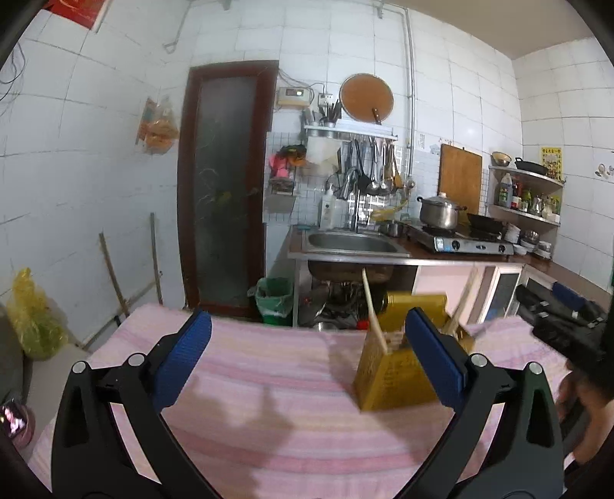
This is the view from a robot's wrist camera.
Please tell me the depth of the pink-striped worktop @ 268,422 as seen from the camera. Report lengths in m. About 0.26m
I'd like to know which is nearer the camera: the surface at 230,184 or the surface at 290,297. The surface at 290,297
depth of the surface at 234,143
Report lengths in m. About 1.42m
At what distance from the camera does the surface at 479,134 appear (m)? About 1.40m
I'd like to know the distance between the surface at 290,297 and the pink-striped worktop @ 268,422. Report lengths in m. About 1.03m
